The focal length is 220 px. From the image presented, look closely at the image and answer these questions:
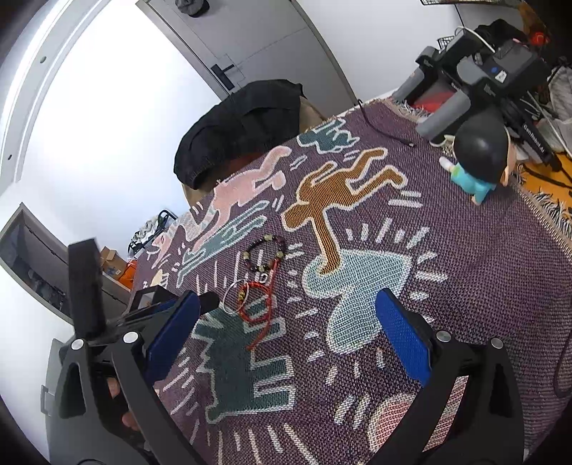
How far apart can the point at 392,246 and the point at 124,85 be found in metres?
1.995

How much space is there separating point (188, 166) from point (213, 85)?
1101 millimetres

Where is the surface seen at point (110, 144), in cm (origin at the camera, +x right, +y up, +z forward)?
(-153.0, 73.8, 135.2)

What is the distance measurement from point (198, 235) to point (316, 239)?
307mm

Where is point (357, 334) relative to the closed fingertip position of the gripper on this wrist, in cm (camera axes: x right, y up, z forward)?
(6.2, -5.6, 4.1)

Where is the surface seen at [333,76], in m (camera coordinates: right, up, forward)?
(0.370, 1.199, 1.398)

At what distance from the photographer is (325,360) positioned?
170mm

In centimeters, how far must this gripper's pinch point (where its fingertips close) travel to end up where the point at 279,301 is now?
12.2

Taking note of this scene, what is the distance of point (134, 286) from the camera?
0.514m

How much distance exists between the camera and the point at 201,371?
0.752 ft

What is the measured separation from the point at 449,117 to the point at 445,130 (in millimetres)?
21

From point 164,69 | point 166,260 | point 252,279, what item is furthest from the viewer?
point 164,69

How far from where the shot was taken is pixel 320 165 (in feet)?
1.197

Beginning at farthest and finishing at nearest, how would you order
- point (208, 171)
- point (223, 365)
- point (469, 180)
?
point (208, 171), point (223, 365), point (469, 180)

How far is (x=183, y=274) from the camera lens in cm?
40.0

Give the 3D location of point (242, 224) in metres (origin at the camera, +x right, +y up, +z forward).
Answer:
(-0.078, 0.009, 0.384)

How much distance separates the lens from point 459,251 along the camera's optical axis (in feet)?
0.516

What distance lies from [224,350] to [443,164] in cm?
35.1

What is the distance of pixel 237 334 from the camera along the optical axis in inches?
9.50

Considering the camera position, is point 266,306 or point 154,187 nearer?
point 266,306

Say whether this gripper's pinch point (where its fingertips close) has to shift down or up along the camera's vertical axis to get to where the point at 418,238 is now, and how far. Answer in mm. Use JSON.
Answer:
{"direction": "up", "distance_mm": 27}

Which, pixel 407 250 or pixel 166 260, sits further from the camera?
pixel 166 260

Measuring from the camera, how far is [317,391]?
0.154m

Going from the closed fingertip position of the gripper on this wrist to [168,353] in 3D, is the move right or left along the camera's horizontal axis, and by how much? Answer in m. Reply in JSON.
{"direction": "left", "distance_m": 0.050}

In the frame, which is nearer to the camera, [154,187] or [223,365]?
[223,365]

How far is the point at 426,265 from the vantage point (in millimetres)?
171

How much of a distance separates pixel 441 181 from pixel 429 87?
222 mm
